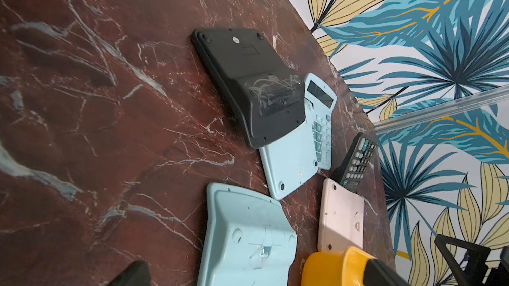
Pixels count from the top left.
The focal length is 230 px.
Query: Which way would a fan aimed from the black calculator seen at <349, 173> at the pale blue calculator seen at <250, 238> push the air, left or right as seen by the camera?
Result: left
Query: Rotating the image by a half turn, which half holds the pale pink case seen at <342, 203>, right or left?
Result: left
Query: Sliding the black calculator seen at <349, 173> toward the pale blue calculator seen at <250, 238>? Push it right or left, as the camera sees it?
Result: left
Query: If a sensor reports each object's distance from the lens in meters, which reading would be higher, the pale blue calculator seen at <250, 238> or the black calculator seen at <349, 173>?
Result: the black calculator
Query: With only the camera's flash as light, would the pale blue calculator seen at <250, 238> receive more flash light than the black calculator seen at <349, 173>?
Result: yes
